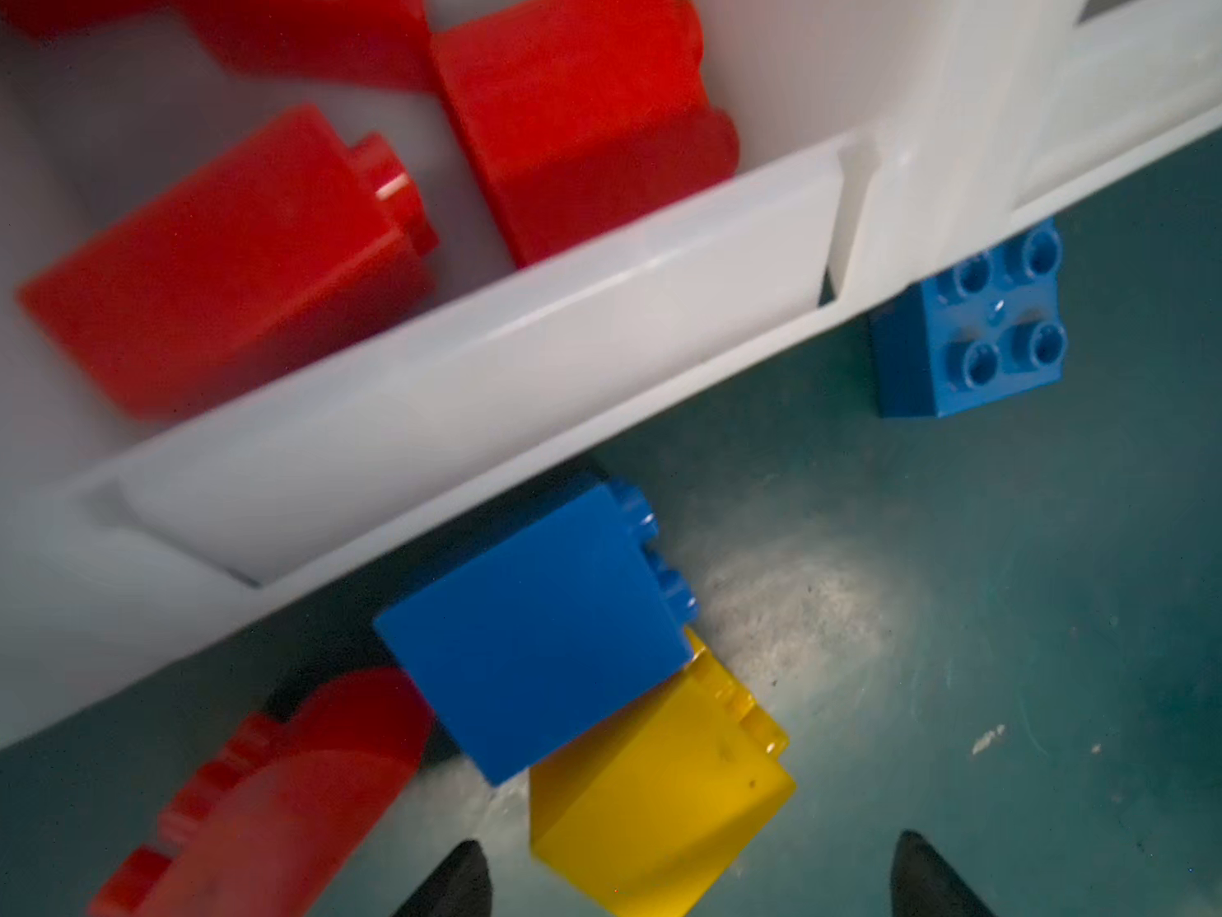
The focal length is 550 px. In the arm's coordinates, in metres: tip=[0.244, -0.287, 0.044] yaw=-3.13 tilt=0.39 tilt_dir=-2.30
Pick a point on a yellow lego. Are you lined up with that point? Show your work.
Yellow lego: at (658, 802)
Spot straight below the gripper: (674, 813)
Error right in the picture ≈ -0.003 m
Error up in the picture ≈ 0.003 m
Picture right, in the arm's axes = (cos(yaw), sin(yaw)) = (cos(-3.13), sin(-3.13)) = (-1.000, -0.012)
Picture up, in the arm's axes = (-sin(yaw), cos(yaw)) = (0.012, -1.000)
Move = error right × picture right + error up × picture up = -0.003 × (-1.000, -0.012) + 0.003 × (0.012, -1.000) = (0.003, -0.003) m
Goal = tip + move = (0.244, -0.287) + (0.003, -0.003) = (0.247, -0.290) m
Length of the move = √(0.003² + (-0.003)²) = 0.004 m
Lined up (within 0.02 m)? 0.004 < 0.02, so yes
